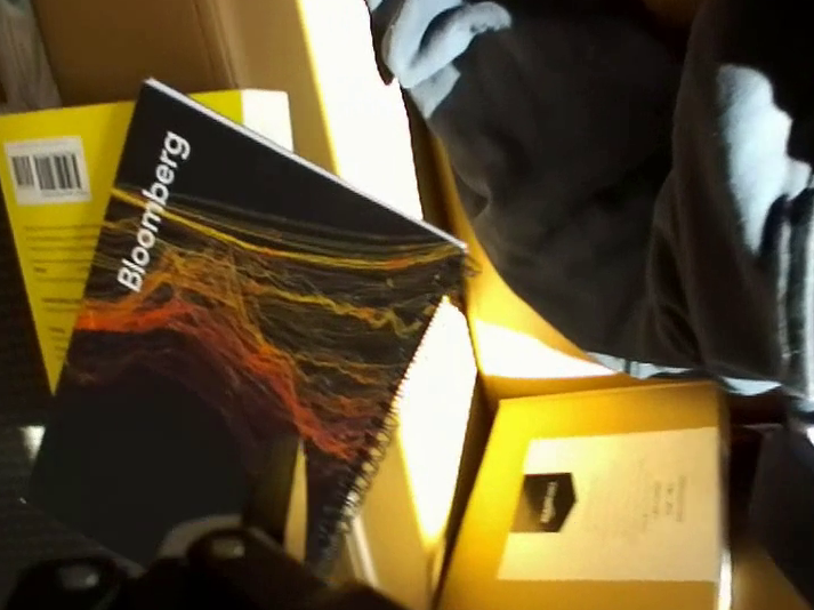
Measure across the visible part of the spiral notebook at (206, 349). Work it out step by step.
Real size: about 15.2 cm
Endpoints: (85, 293), (387, 434)
Apparent size = sqrt((387 - 85)^2 + (434 - 293)^2) = 333 px
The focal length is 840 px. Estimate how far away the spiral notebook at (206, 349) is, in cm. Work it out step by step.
Depth = focal length * real size / apparent size = 840 * 15.2 / 333 = 38.3 cm
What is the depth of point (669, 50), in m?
0.48
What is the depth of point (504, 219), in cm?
56.3
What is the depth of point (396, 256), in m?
0.34
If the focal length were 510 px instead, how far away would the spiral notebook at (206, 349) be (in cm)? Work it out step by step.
Depth = focal length * real size / apparent size = 510 * 15.2 / 333 = 23.3 cm
